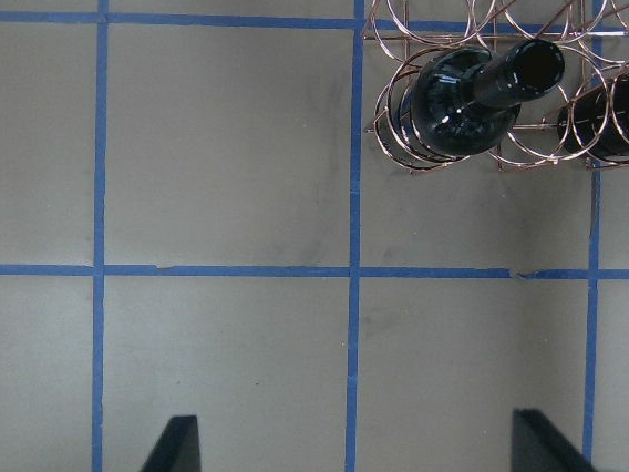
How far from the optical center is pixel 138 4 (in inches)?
19.02

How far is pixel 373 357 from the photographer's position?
1.652ft

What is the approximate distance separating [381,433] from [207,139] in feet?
1.10

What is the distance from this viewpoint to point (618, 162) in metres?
0.46

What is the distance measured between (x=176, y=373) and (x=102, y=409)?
0.259ft

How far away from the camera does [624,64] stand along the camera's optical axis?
1.324 ft

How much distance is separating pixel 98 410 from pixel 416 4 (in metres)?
0.50

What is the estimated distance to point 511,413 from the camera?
1.673 feet

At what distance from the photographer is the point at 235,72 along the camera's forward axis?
0.49 meters

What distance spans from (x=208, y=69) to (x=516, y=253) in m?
0.35

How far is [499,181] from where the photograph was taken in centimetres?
50.1

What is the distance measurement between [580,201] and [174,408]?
44.8 centimetres

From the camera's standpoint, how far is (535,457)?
13.0cm

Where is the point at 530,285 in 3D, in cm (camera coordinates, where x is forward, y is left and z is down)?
(50.6, -21.4, 4.9)

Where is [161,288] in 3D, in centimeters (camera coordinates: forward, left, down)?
(49.4, 14.8, 5.1)

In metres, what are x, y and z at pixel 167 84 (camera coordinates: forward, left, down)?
(0.487, 0.140, -0.144)

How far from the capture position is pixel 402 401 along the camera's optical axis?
50.6cm

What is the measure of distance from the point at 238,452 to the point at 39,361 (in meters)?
0.21
